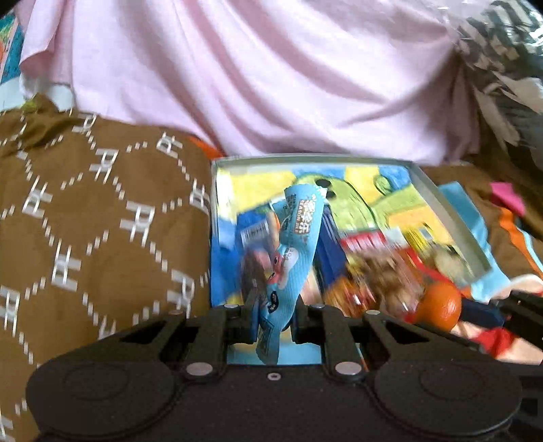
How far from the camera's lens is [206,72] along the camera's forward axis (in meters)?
0.297

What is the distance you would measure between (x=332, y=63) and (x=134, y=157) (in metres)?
0.333

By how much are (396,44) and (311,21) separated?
190 millimetres

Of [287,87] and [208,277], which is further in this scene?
[287,87]

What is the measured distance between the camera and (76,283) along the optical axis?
0.149 m

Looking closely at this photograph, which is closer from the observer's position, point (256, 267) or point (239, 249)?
point (256, 267)

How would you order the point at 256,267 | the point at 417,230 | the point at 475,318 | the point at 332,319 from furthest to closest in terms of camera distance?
the point at 417,230 > the point at 256,267 > the point at 475,318 > the point at 332,319

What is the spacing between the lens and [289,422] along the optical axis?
43mm

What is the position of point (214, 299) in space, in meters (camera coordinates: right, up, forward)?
(-0.050, -0.054, 0.204)

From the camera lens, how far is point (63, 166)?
16.9 centimetres

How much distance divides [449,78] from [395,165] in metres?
0.308

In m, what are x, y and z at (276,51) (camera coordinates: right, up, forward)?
(0.003, 0.285, 0.320)

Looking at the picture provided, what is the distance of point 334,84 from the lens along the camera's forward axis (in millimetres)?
355

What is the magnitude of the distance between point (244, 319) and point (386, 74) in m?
0.469

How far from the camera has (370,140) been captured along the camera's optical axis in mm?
401

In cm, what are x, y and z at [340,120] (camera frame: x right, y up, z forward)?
(10.8, 18.8, 37.8)

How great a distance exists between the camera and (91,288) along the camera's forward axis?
0.504ft

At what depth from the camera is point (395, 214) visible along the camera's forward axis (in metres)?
0.348

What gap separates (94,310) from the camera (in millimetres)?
150

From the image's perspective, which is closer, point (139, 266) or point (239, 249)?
point (139, 266)

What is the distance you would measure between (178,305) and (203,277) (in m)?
0.037

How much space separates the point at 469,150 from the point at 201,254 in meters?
0.607

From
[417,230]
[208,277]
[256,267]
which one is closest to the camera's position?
[208,277]
